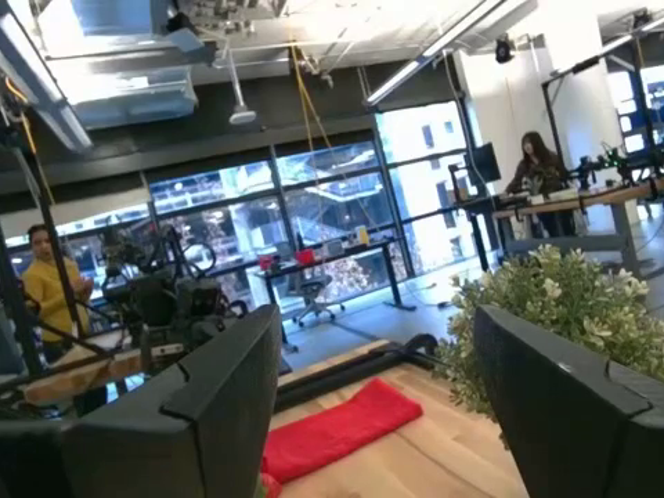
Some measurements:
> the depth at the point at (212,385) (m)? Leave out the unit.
0.067
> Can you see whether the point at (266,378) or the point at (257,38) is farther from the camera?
point at (257,38)
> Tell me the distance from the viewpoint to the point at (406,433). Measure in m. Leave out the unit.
0.577
